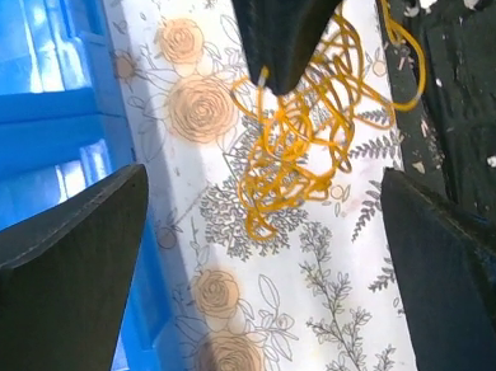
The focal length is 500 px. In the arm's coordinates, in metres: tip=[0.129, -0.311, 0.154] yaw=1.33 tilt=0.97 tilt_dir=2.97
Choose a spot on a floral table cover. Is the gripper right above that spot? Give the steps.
Floral table cover: at (291, 322)
Where the gripper would land: (292, 172)
Offset right in the image: about 0.000 m
Offset up in the image: about -0.083 m
Image right, in the arm's axes = (cos(yaw), sin(yaw)) = (cos(1.33), sin(1.33)) = (0.238, 0.971)
Image up, in the arm's axes = (-sin(yaw), cos(yaw)) = (-0.971, 0.238)
Move = offset right * image right + offset up * image up = 0.000 * (0.238, 0.971) + (-0.083) * (-0.971, 0.238) = (0.081, -0.020) m
Goal = tip + move = (0.129, -0.311) + (0.081, -0.020) = (0.210, -0.331) m
Length of the move = sqrt(0.081^2 + (-0.020)^2) = 0.083 m
Lined up (within 0.02 m)? 0.083 >= 0.02, so no
